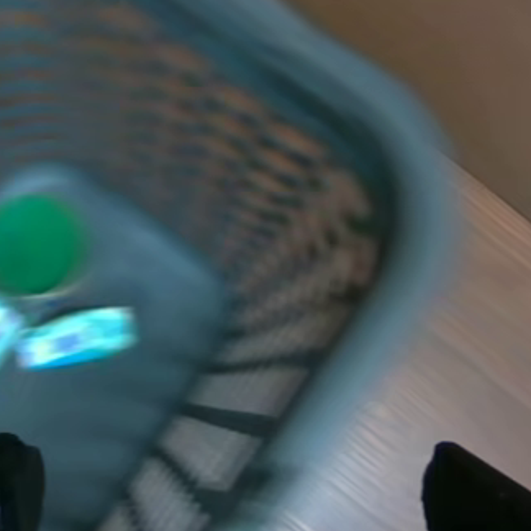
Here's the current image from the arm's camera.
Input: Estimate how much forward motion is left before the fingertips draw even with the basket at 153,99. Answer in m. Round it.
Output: Still 0.25 m.
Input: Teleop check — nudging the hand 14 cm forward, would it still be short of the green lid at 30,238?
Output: Yes.
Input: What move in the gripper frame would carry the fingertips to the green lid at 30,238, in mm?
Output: The gripper should go 131 mm to the left, 60 mm down and 259 mm forward.
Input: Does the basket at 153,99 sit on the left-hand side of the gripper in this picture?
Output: Yes.
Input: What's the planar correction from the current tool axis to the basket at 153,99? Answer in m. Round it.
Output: The sideways and vertical offset from the gripper's axis to the basket at 153,99 is 0.04 m to the left and 0.03 m up.
